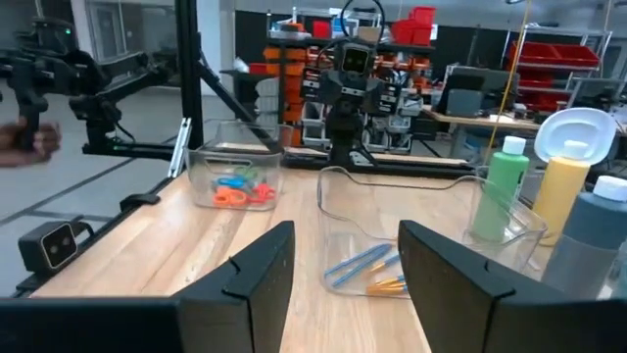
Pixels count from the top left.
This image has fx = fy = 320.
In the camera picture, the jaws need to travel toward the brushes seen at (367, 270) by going down.
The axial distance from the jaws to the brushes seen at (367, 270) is two hundred fifty-seven millimetres.
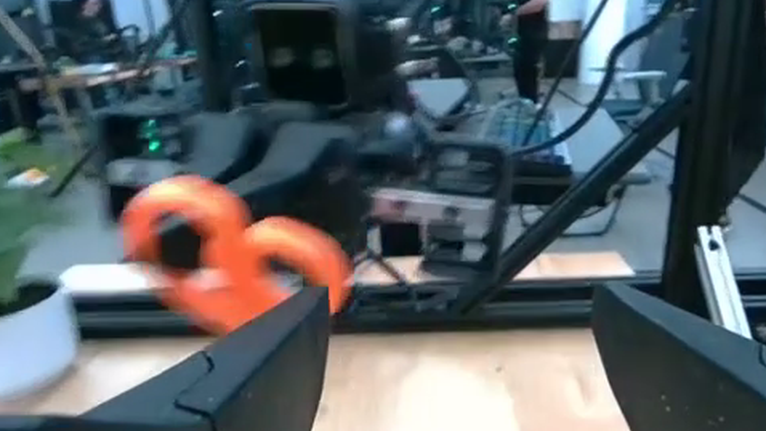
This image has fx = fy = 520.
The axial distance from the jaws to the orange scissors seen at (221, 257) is twenty millimetres.
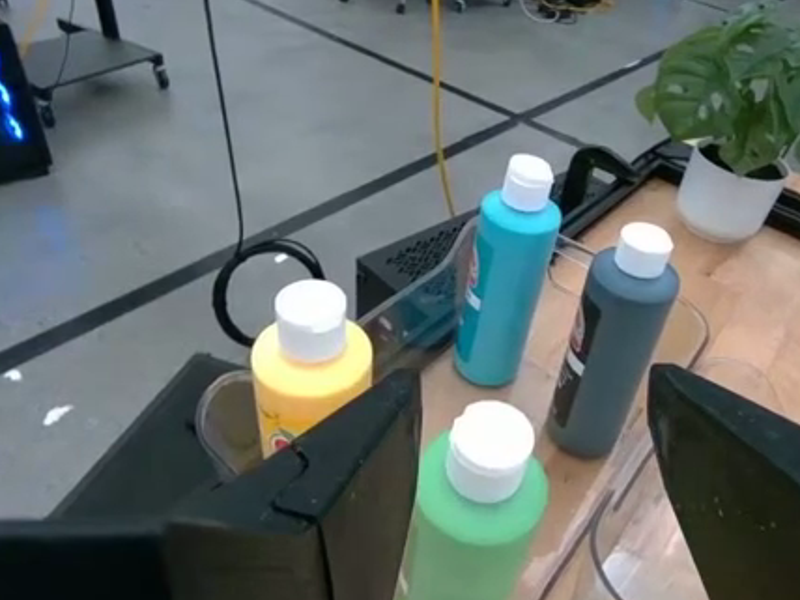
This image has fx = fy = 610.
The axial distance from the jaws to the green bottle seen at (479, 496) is sixty-five millimetres.
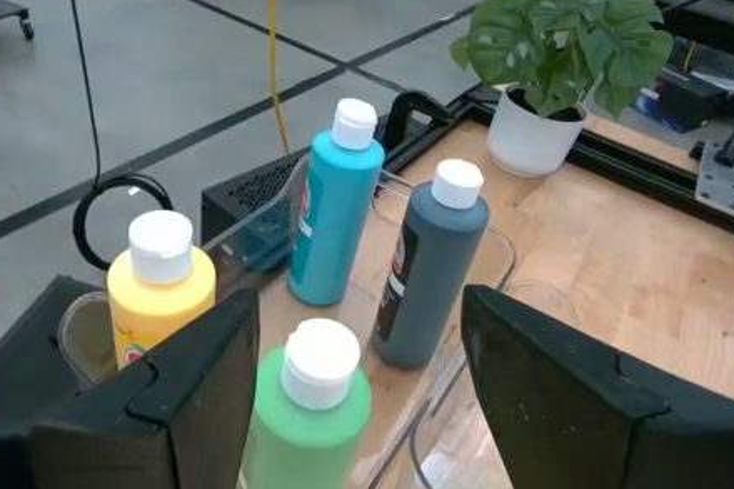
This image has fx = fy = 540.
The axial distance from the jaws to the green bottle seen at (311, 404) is sixty-nine millimetres.
